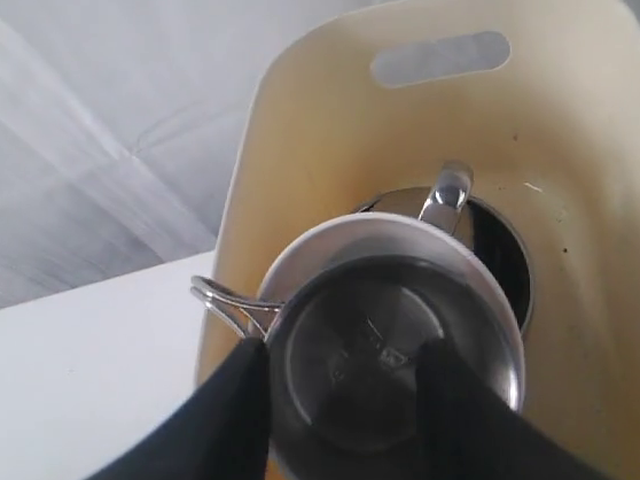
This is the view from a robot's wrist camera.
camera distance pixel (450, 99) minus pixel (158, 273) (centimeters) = -10.8
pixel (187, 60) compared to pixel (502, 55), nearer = pixel (502, 55)
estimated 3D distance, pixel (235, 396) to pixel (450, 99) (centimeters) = 27.8
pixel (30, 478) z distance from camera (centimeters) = 38.1
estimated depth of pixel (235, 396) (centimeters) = 9.1
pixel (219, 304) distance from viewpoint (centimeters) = 21.5
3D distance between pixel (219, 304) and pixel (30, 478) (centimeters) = 25.9
